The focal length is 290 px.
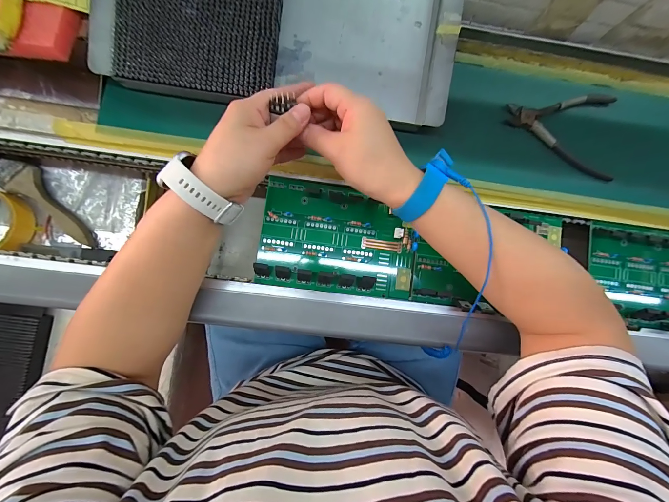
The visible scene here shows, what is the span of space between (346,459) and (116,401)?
7.54 inches

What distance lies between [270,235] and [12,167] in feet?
1.185

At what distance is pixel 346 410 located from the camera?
0.842 feet

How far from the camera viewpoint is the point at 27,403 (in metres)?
0.228

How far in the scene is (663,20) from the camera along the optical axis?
419 millimetres

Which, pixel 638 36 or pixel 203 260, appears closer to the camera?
pixel 203 260

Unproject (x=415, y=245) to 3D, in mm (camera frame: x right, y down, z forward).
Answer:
(94, -7, 342)

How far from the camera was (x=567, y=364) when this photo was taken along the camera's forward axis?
22.9 centimetres

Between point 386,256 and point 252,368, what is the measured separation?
10.73 inches

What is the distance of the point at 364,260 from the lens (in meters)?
0.345

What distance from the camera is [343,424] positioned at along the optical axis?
0.244 m

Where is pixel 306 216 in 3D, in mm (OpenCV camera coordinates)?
(-32, -41, 343)

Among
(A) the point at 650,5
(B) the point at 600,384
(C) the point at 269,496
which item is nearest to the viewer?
(C) the point at 269,496

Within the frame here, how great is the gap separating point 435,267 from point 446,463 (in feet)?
0.627

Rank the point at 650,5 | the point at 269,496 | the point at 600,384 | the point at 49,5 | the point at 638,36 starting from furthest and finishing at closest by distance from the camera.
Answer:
1. the point at 638,36
2. the point at 650,5
3. the point at 49,5
4. the point at 600,384
5. the point at 269,496

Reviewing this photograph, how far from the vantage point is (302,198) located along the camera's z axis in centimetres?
34.5

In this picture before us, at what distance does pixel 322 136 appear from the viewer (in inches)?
9.75

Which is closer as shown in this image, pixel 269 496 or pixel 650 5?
pixel 269 496

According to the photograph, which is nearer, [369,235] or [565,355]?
[565,355]

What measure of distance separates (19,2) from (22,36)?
0.035 metres

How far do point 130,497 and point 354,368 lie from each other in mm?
249

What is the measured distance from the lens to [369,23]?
0.340 m

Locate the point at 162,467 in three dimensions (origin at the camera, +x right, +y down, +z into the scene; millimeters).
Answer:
(-129, 161, 220)
